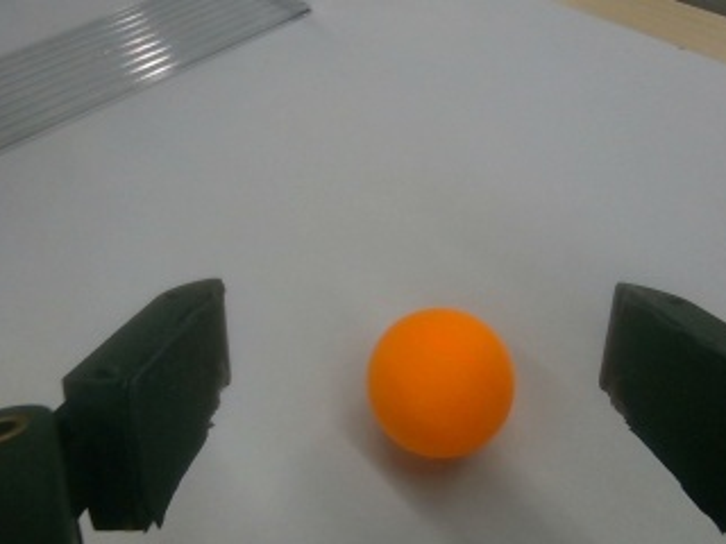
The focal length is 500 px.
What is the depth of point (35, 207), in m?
0.220
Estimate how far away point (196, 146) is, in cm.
24.0
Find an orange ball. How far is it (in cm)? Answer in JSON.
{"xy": [441, 368], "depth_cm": 12.5}
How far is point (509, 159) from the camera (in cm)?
22.2
